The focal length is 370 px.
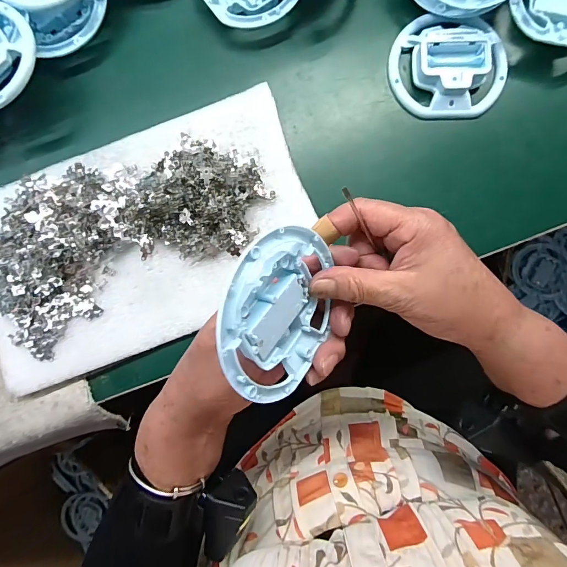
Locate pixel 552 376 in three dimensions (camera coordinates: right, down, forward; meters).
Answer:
(0.172, 0.059, 0.239)

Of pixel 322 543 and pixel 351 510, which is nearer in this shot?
pixel 322 543

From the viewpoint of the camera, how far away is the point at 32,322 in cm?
33.1

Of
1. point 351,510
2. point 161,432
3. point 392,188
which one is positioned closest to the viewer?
point 161,432

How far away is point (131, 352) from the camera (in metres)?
0.335

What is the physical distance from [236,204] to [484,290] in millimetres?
203

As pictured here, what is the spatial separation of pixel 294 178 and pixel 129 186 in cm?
14.9

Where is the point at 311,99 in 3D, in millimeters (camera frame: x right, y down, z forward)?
(26, -175, 356)

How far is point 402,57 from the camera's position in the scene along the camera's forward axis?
0.350m

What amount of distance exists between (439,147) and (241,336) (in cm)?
27.1

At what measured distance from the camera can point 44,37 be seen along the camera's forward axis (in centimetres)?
35.3

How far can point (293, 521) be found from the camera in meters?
0.326

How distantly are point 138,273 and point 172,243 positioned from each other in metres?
0.042

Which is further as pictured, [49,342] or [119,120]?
[119,120]

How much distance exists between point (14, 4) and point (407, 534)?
0.522 m

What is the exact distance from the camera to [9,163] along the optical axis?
1.169 ft

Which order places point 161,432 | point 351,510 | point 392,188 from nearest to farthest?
point 161,432, point 351,510, point 392,188

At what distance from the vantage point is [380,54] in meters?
0.353

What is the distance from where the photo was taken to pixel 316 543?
0.284 meters

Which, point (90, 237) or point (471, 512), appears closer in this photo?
point (471, 512)

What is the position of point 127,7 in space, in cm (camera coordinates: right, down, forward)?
(-15.0, -26.6, 36.1)

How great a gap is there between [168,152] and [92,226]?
0.095 meters

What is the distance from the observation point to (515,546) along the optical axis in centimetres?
24.2
